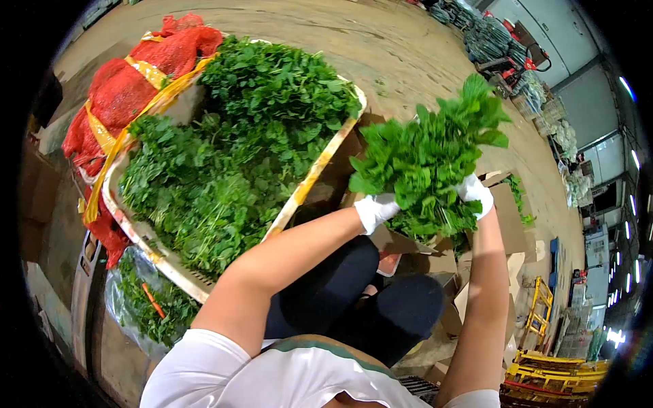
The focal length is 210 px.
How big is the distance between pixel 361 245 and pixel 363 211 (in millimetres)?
75

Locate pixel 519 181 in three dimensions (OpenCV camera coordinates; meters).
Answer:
(0.643, -0.096, 0.501)

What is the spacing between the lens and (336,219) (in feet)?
0.985

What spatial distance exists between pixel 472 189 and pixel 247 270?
0.349 meters

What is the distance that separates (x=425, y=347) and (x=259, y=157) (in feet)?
3.449

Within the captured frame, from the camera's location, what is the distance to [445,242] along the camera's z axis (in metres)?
0.645

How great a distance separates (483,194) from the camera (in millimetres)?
276

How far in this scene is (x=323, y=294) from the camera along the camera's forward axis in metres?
0.347

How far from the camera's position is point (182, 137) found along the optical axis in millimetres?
366

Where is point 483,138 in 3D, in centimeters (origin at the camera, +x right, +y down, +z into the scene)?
(20.6, -9.7, 22.1)

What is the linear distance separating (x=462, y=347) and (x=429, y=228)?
214 millimetres

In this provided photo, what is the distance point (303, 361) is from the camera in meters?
0.171

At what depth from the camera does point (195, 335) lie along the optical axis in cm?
13.1

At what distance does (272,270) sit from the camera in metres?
0.254

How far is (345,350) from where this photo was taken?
0.218 metres

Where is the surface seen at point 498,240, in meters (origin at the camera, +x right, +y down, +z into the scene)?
(0.271, 0.053, 0.262)
